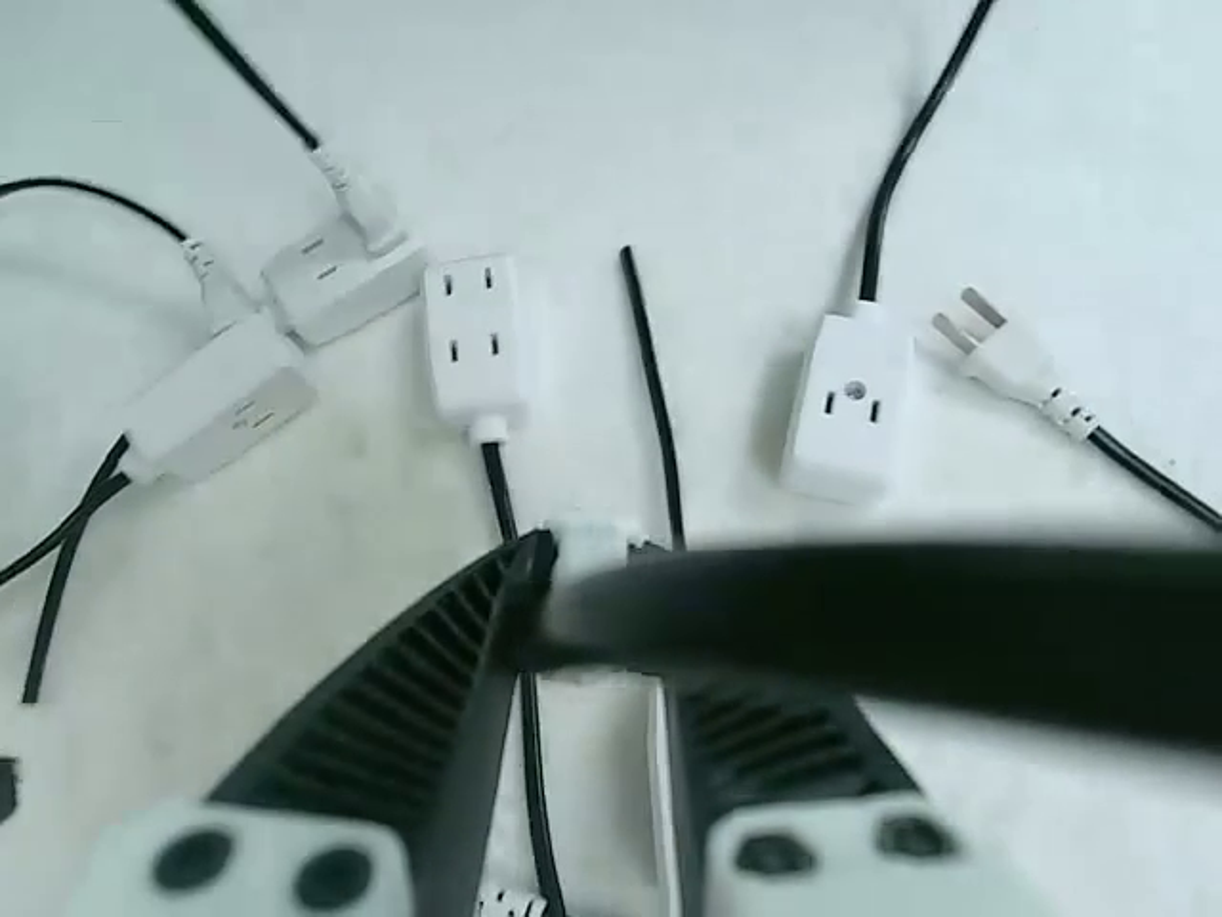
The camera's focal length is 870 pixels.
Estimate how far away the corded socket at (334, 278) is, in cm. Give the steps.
True size ~ 4.6 cm
Edges: (274, 310), (409, 240)
Size in the image = sqrt((409 - 274)**2 + (310 - 240)**2) = 152 px
Distance = focal length * true size / size in the image = 870 * 4.6 / 152 = 26.3 cm
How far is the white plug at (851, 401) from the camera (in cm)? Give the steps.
True size ~ 2.7 cm
Edges: (800, 391), (903, 412)
Size in the image = sqrt((903 - 800)**2 + (412 - 391)**2) = 105 px
Distance = focal length * true size / size in the image = 870 * 2.7 / 105 = 22.4 cm
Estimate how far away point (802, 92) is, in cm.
29.2
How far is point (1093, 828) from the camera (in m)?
0.202
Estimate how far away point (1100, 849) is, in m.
0.200
